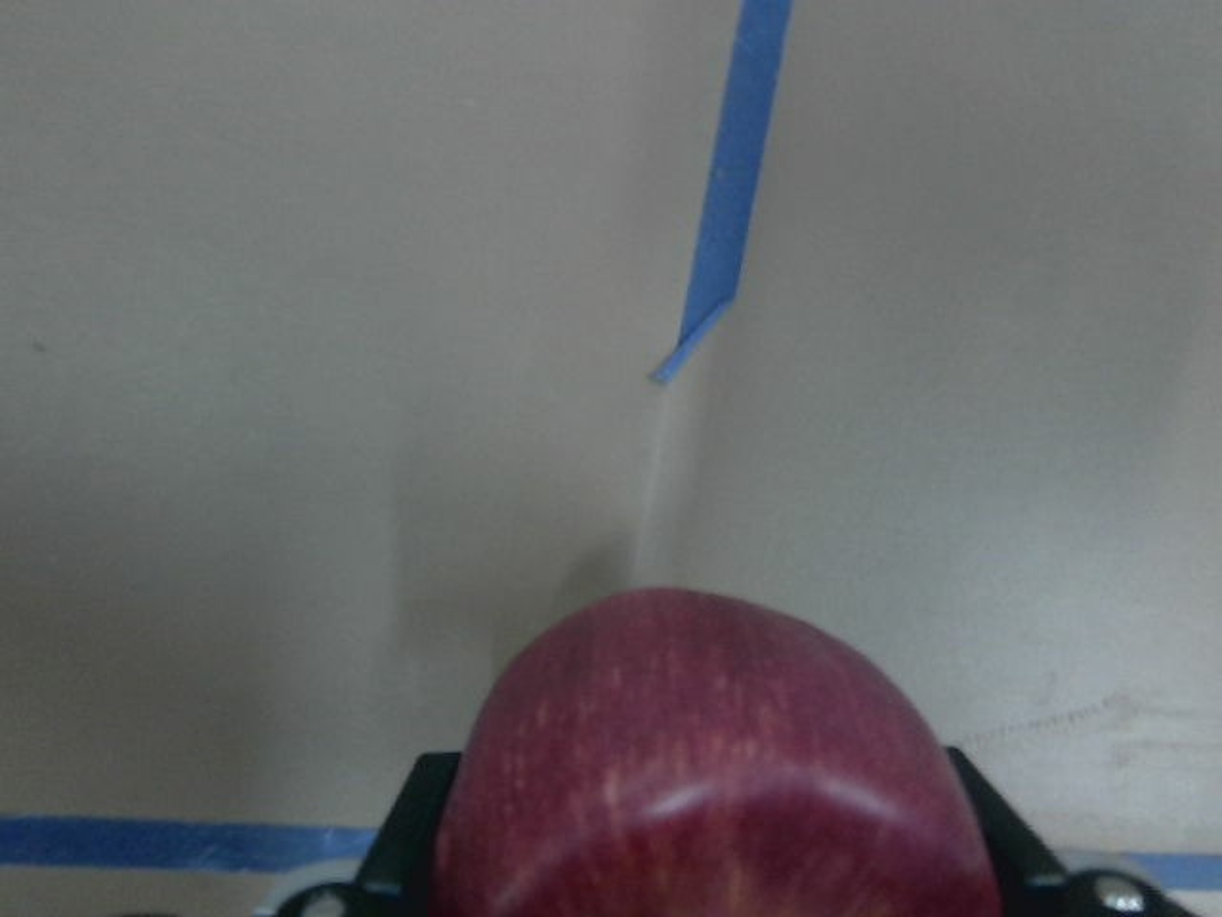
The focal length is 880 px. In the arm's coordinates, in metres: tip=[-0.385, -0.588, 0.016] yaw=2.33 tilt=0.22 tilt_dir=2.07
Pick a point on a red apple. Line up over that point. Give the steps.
Red apple: pixel (684, 753)
Spot straight below the gripper: (664, 742)
Offset right in the image ≈ -0.010 m (measured parallel to the ground, though from here the point appears right of the landing spot)
Offset up in the image ≈ 0.023 m
Image right, in the arm's axes = (cos(yaw), sin(yaw)) = (cos(2.33), sin(2.33)) = (-0.688, 0.725)
Image up, in the arm's axes = (-sin(yaw), cos(yaw)) = (-0.725, -0.688)
Move = offset right * image right + offset up * image up = -0.010 * (-0.688, 0.725) + 0.023 * (-0.725, -0.688) = (-0.010, -0.023) m
Goal = tip + move = (-0.385, -0.588) + (-0.010, -0.023) = (-0.395, -0.611) m
Length of the move = sqrt((-0.010)^2 + (-0.023)^2) = 0.025 m
Already lined up (within 0.02 m)? 0.025 >= 0.02, so no
